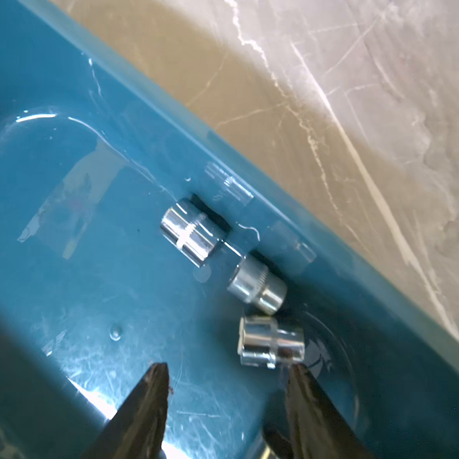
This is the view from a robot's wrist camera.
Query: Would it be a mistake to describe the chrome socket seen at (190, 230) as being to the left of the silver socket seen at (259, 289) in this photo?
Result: No
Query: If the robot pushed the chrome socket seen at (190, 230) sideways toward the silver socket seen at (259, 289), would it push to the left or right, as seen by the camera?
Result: Right
